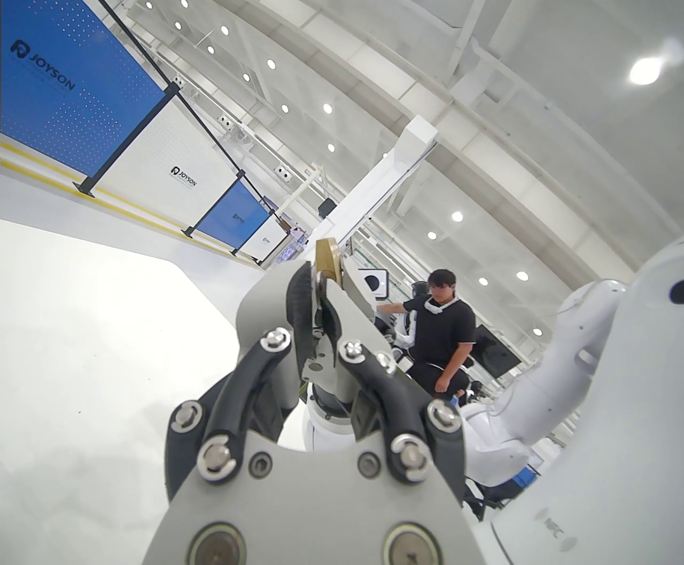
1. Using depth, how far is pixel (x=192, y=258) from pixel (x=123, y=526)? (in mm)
around 2997 mm
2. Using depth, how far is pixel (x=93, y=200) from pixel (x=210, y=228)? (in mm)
around 1695 mm
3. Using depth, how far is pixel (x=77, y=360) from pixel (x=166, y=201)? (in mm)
around 3042 mm
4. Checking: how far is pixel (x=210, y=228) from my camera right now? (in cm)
around 365.3 cm
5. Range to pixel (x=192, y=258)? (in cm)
around 283.8 cm
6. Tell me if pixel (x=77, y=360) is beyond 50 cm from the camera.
no
